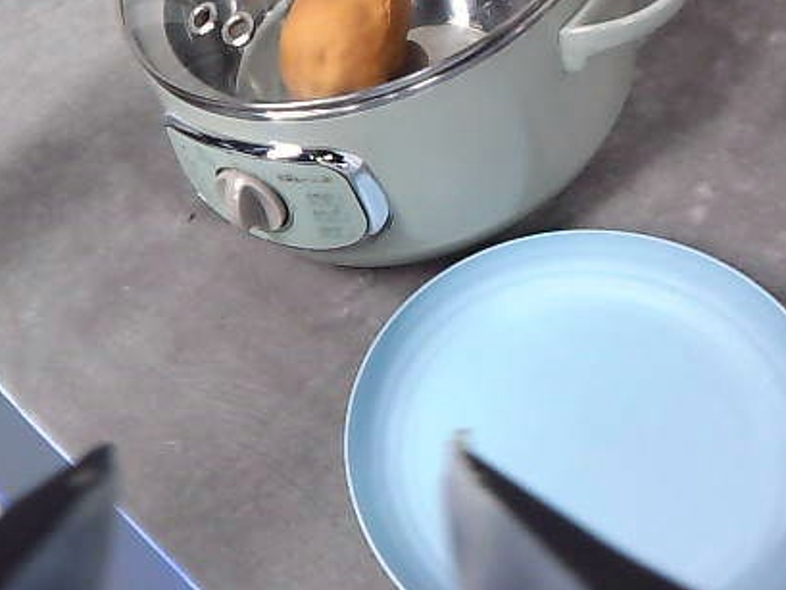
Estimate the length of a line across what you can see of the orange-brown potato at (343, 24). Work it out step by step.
Actual size ≈ 6.7 cm
Endpoints: (281, 24), (410, 24)
Size in pixels = 410 - 281 = 129 px
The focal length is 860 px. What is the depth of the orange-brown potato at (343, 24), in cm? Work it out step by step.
Depth = focal length · actual size / size in pixels = 860 · 6.7 / 129 = 44.7 cm
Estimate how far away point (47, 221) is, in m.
0.578
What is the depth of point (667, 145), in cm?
45.1
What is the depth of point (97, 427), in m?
0.480
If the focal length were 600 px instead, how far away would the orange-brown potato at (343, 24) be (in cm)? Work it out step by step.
Depth = focal length · actual size / size in pixels = 600 · 6.7 / 129 = 31.2 cm
